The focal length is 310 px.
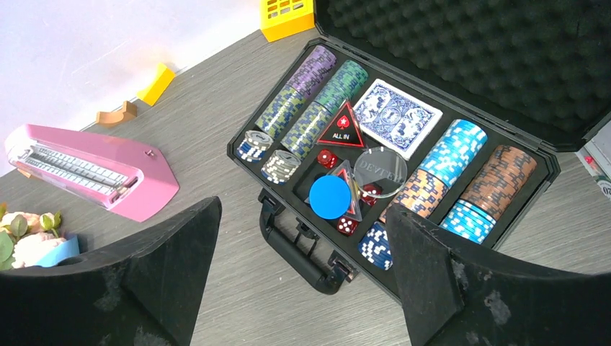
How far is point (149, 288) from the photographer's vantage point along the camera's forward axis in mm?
86

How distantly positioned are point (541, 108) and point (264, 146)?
30.0cm

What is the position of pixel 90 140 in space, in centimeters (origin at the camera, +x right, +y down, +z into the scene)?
(-29.4, -4.6, 41.8)

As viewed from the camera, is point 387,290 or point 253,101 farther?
point 253,101

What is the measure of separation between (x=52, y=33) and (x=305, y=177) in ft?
1.463

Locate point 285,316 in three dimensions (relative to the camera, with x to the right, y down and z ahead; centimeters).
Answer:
(-2.8, 18.0, 39.4)

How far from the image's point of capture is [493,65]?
11.73 inches

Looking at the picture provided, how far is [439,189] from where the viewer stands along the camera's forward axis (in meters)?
0.311

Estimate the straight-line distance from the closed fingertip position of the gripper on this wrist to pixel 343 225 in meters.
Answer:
0.203

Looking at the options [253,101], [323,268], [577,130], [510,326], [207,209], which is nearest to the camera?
[510,326]

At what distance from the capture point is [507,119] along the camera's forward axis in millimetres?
313

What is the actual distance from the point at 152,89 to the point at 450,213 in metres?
0.534

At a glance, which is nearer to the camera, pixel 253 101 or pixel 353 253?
pixel 353 253

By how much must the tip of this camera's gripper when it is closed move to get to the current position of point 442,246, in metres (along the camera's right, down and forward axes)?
(0.042, 0.004, -0.060)

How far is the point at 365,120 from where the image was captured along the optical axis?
364 millimetres

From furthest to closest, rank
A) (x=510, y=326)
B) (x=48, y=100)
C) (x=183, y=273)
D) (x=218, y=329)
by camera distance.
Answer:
(x=48, y=100) → (x=218, y=329) → (x=183, y=273) → (x=510, y=326)

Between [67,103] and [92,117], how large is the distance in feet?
0.177

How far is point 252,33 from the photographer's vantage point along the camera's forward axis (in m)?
0.549

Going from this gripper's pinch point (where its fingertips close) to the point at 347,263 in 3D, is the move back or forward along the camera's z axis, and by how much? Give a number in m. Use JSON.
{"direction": "forward", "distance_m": 0.190}

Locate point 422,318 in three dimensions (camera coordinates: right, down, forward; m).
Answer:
(0.038, 0.048, 0.103)

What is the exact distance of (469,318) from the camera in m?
0.074

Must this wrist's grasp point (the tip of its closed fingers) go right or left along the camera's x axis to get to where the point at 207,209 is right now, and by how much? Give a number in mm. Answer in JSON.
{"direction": "left", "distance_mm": 40}

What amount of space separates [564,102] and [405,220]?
256 mm

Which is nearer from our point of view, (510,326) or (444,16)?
(510,326)

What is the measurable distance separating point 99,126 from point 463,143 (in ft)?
2.151

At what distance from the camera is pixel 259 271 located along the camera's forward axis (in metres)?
0.422

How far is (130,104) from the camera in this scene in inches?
23.03
